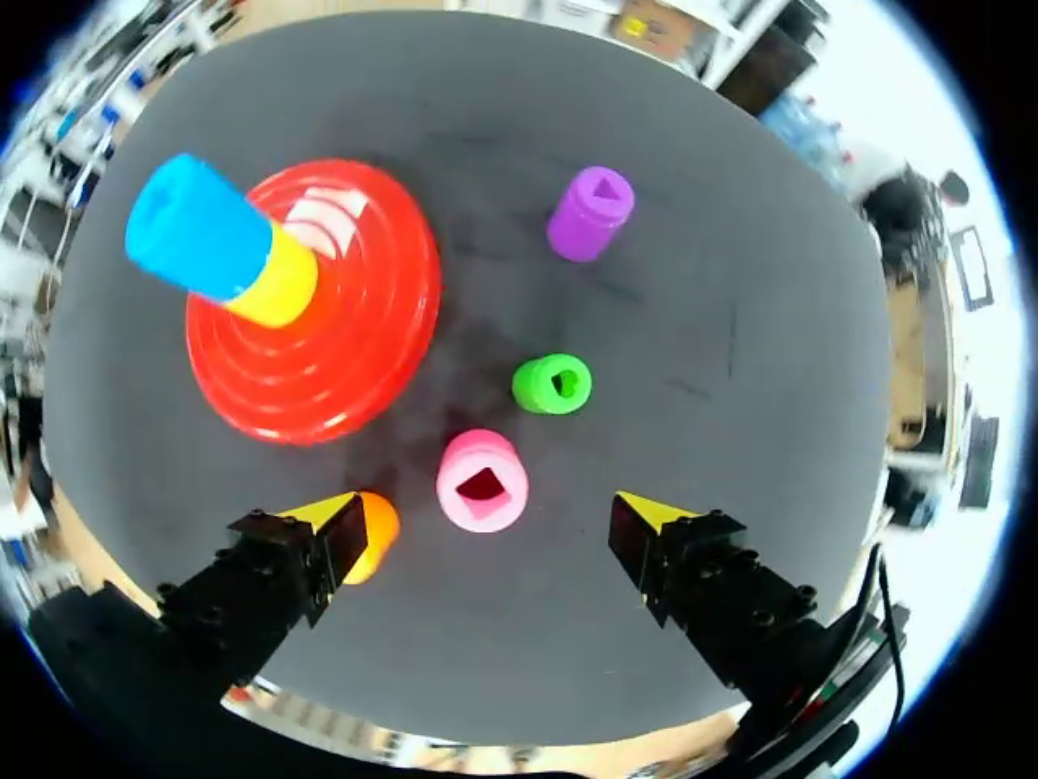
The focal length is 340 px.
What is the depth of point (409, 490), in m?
0.179
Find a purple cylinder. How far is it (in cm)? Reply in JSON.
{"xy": [596, 203], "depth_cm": 13.9}
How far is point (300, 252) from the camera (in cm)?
14.0
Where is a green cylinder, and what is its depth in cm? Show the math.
Pixel: (549, 385)
Opposite edges: (552, 354), (552, 413)
Size in the image = 413 − 354 = 59 px
Physical size ≈ 2.3 cm
Depth = focal length × physical size / size in the image = 340 × 2.3 / 59 = 13.3 cm
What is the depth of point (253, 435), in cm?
15.7
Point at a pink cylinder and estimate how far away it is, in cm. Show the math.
Pixel: (480, 461)
Opposite edges: (437, 480), (527, 480)
Size in the image = 527 − 437 = 90 px
Physical size ≈ 3.5 cm
Depth = focal length × physical size / size in the image = 340 × 3.5 / 90 = 13.2 cm
